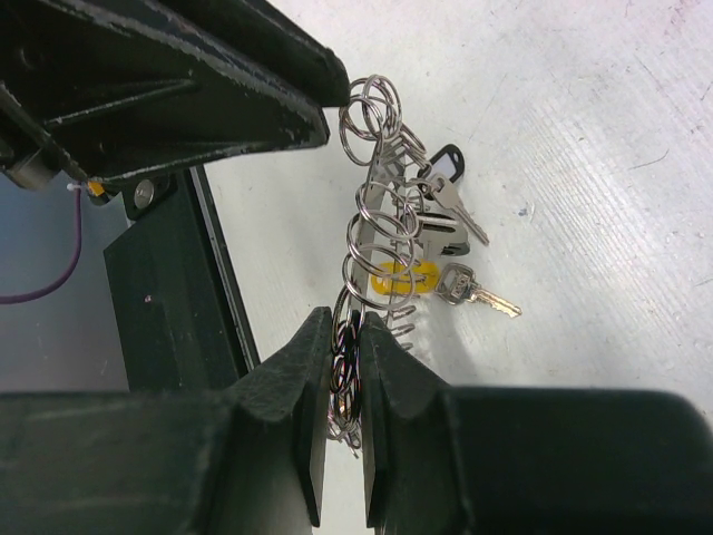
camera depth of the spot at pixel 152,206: 0.437 m
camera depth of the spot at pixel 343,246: 0.324 m
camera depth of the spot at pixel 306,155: 0.353 m
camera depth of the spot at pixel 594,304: 0.237 m
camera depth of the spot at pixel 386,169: 0.169 m
